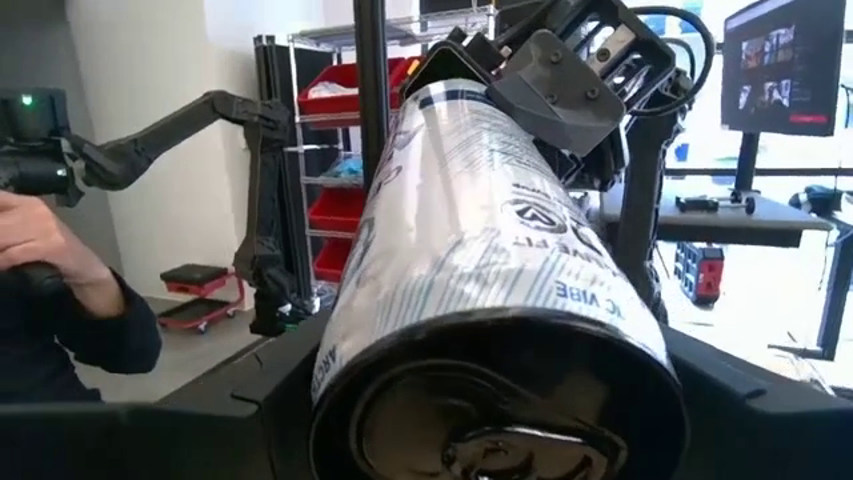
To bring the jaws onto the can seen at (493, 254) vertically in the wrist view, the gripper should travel 3 cm up.
